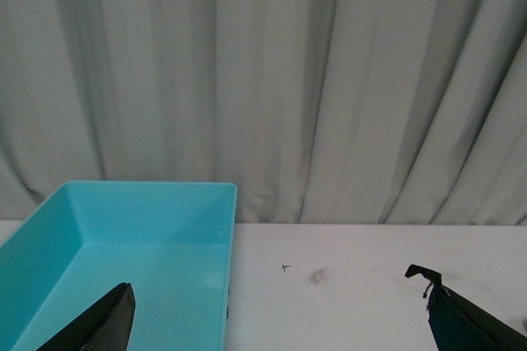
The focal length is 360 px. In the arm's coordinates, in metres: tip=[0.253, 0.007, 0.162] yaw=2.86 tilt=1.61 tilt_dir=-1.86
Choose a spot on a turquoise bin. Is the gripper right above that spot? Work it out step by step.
Turquoise bin: pixel (37, 292)
Spot straight below the gripper: below the image
Gap right in the image ≈ -0.244 m
Gap up in the image ≈ 0.252 m
Image right, in the arm's axes = (cos(yaw), sin(yaw)) = (cos(2.86), sin(2.86)) = (-0.961, 0.278)
Image up, in the arm's axes = (-sin(yaw), cos(yaw)) = (-0.278, -0.961)
Move = gap right · image right + gap up · image up = -0.244 · (-0.961, 0.278) + 0.252 · (-0.278, -0.961) = (0.164, -0.310) m
Target = tip + move = (0.253, 0.007) + (0.164, -0.310) = (0.417, -0.303) m
Distance to move = √(0.164² + (-0.310)²) = 0.351 m
Lined up (within 0.02 m)? 0.351 ≥ 0.02, so no
